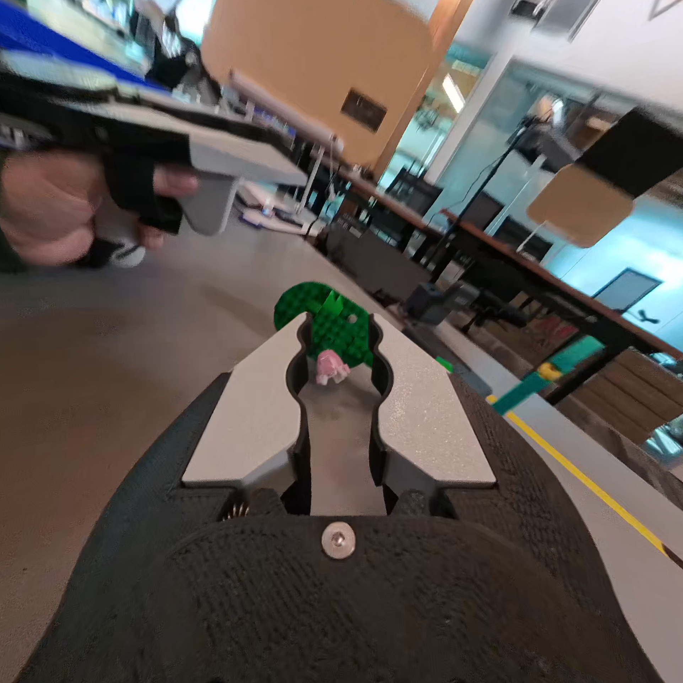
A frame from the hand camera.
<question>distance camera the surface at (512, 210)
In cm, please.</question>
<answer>326.9 cm</answer>
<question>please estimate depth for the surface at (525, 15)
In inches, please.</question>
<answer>110.5 in</answer>
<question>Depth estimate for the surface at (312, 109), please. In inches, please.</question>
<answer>19.0 in</answer>
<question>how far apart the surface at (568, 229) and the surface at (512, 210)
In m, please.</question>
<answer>2.415 m</answer>
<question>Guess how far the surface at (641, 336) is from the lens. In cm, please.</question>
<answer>116.6 cm</answer>
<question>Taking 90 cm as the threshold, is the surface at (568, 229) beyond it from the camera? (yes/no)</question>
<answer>yes</answer>
